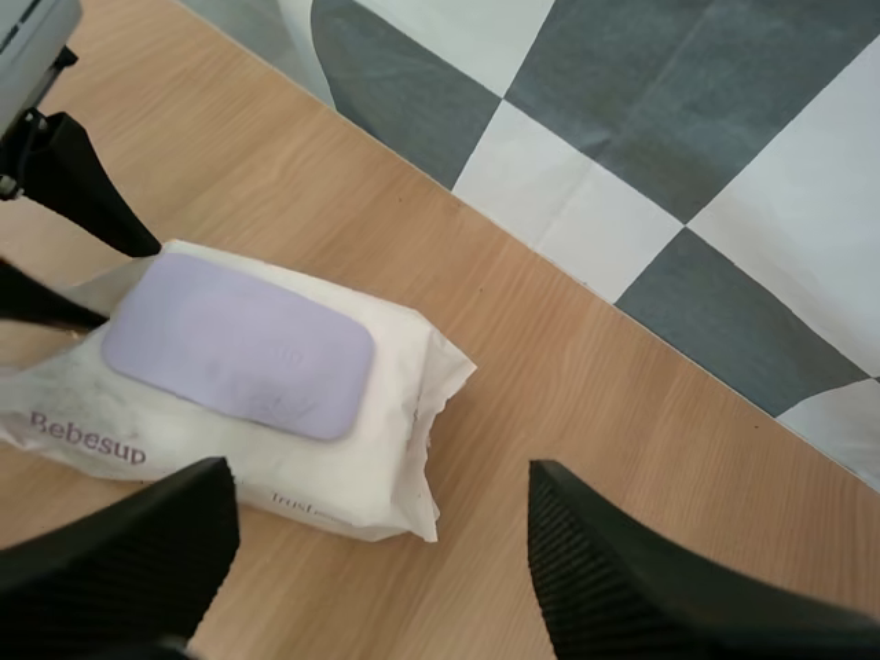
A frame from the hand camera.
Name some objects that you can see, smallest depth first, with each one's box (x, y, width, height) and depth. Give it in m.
- white wet wipes pack: [0, 242, 474, 298], 0.241 m
- checkered cloth: [311, 0, 569, 490], 0.332 m

